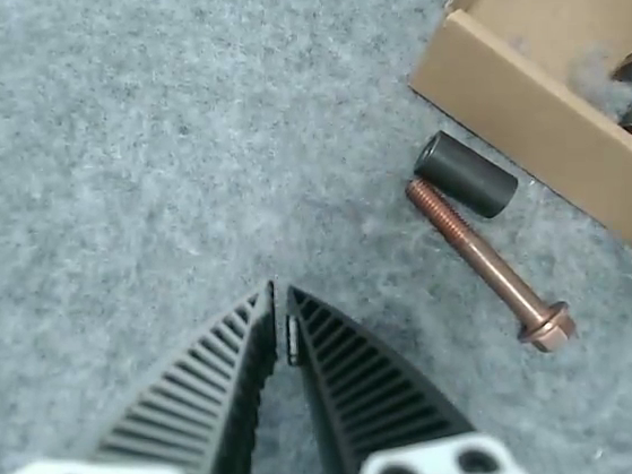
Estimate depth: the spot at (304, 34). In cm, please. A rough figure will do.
Roughly 20 centimeters
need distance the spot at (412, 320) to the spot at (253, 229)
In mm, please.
Roughly 59 millimeters
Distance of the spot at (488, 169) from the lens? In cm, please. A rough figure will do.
Roughly 17 centimeters
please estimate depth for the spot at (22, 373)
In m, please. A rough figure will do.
Roughly 0.14 meters
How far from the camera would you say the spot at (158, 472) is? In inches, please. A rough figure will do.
Roughly 3 inches
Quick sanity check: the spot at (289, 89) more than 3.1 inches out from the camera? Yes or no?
Yes
